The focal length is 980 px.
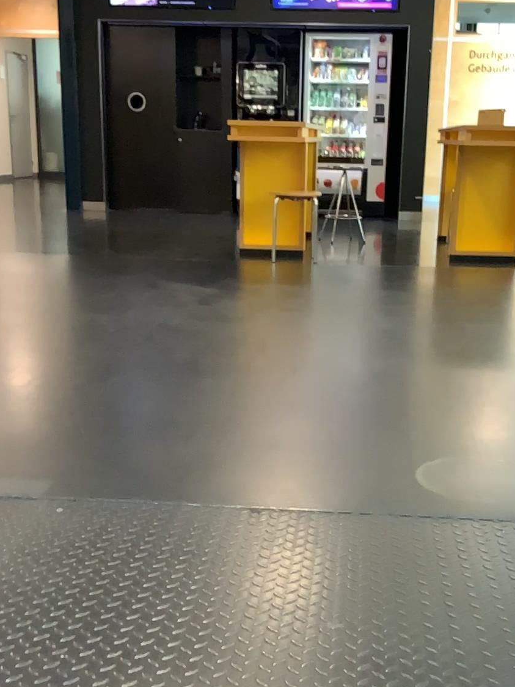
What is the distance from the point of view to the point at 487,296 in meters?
4.97

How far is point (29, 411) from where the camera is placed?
295 centimetres

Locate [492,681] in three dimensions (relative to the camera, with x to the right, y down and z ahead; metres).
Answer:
(0.37, 0.53, 1.49)

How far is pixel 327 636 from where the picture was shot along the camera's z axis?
1642 millimetres

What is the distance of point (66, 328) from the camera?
4148 millimetres

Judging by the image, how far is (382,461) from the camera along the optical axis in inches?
100

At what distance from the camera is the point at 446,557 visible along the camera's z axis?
1962mm

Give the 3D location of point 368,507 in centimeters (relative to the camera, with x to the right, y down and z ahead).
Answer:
(26, 38, 224)

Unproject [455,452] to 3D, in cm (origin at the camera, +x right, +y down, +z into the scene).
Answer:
(53, 29, 261)

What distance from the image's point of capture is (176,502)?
2.25m

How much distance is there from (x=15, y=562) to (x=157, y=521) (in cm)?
34

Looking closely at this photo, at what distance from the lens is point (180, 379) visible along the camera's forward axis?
11.0 feet

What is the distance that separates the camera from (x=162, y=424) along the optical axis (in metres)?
2.84

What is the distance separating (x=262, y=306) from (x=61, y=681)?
11.0ft
